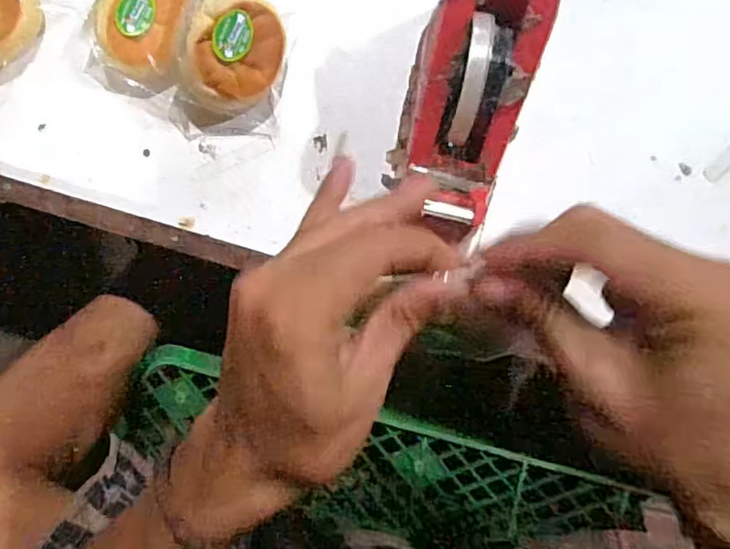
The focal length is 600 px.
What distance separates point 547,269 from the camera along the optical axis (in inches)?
10.02

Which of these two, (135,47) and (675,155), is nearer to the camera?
(135,47)

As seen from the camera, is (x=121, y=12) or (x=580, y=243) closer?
(x=580, y=243)

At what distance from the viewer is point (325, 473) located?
0.794ft

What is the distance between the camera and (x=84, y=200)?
0.460 meters

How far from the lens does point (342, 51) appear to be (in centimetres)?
48.9

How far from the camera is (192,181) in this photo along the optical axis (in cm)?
47.3

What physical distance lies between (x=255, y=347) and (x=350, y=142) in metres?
0.293

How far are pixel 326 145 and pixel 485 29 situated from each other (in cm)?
15.5

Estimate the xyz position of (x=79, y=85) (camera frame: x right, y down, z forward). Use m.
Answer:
(-0.244, -0.161, 0.466)

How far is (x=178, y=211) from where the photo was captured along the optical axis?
0.471 metres

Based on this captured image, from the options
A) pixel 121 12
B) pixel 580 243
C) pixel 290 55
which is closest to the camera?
pixel 580 243

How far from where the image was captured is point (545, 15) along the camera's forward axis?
1.327 feet

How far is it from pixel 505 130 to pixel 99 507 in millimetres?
397

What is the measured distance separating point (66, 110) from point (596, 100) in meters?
0.438

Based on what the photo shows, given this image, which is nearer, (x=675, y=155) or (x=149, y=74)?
(x=149, y=74)

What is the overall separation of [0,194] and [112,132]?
10.6 centimetres

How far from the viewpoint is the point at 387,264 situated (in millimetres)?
233

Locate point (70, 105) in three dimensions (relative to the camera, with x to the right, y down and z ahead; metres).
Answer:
(-0.252, -0.144, 0.465)

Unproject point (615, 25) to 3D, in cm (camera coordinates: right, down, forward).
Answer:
(19.6, -20.4, 51.2)

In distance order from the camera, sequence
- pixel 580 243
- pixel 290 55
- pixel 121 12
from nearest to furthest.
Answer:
1. pixel 580 243
2. pixel 121 12
3. pixel 290 55

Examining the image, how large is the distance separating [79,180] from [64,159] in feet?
0.074

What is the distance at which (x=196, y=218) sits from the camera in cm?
47.1
